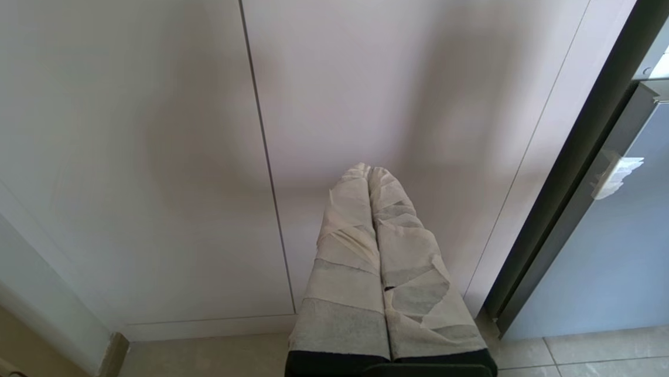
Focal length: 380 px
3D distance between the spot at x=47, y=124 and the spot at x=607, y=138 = 34.4 inches.
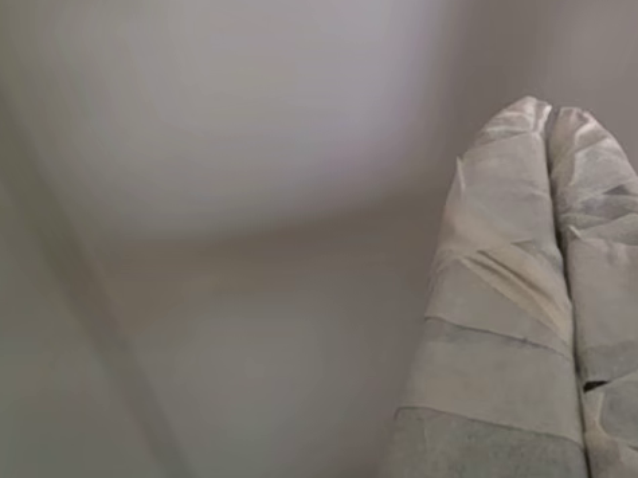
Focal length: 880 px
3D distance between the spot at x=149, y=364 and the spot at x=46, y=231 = 6.4 inches.
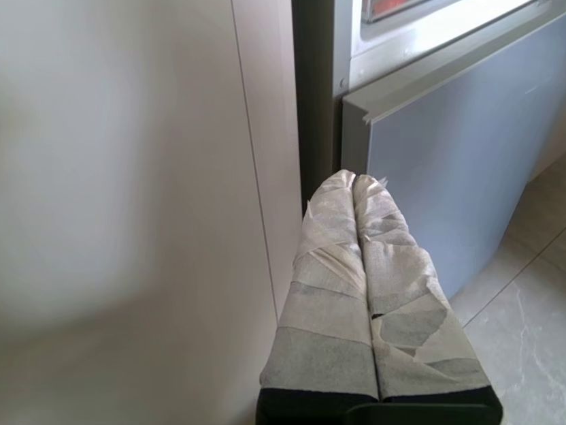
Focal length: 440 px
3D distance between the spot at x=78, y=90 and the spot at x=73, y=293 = 8.5 inches.
